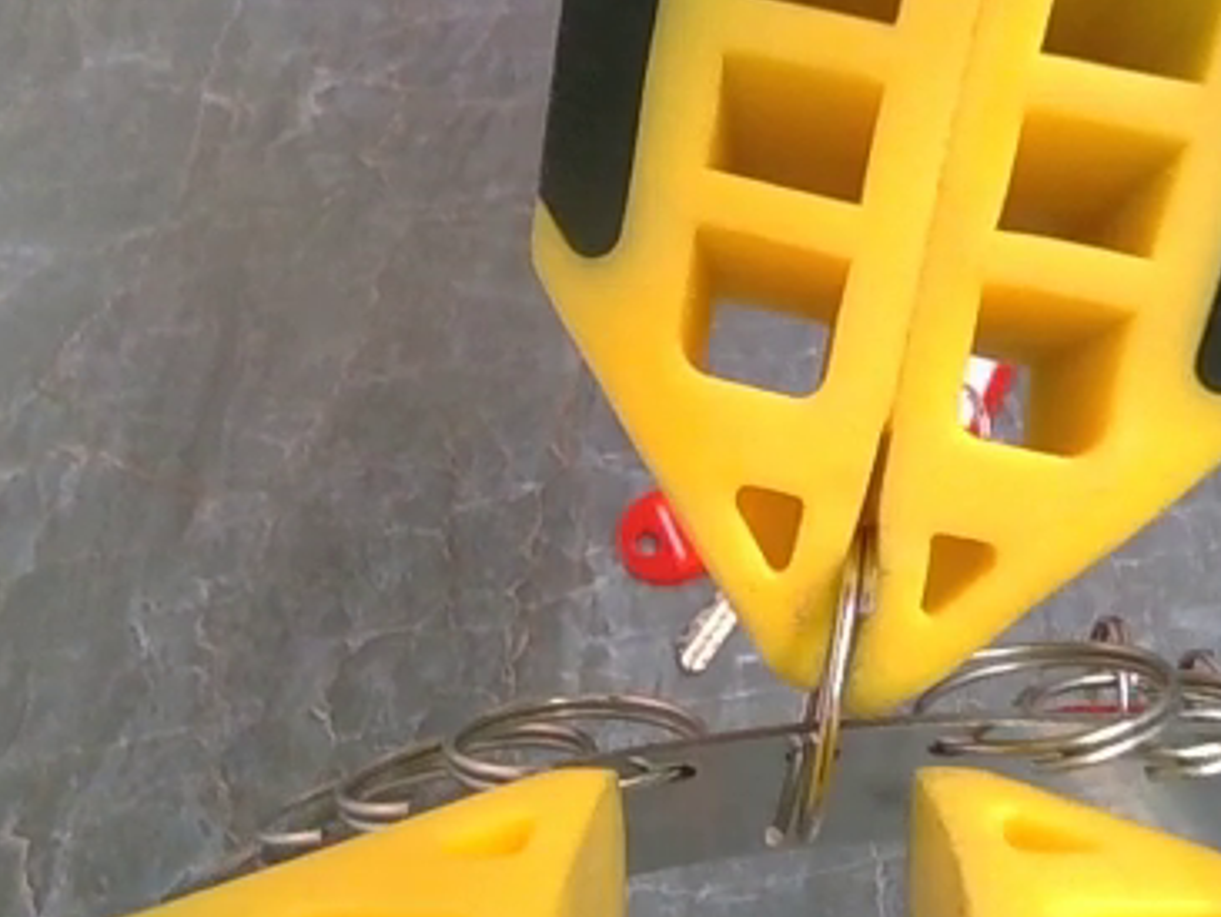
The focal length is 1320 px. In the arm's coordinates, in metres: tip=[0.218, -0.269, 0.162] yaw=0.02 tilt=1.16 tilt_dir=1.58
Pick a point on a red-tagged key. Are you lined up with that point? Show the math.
Red-tagged key: at (653, 547)
Where the gripper would land if it went straight down: below the image
Gap right in the image ≈ -0.024 m
Gap up in the image ≈ 0.115 m
Image right, in the arm's axes = (cos(yaw), sin(yaw)) = (cos(0.02), sin(0.02)) = (1.000, 0.020)
Image up, in the arm's axes = (-sin(yaw), cos(yaw)) = (-0.020, 1.000)
Move = gap right * image right + gap up * image up = -0.024 * (1.000, 0.020) + 0.115 * (-0.020, 1.000) = (-0.026, 0.115) m
Goal = tip + move = (0.218, -0.269) + (-0.026, 0.115) = (0.192, -0.154) m
Length of the move = sqrt((-0.026)^2 + 0.115^2) = 0.118 m
Lined up (within 0.02 m)? 0.118 >= 0.02, so no
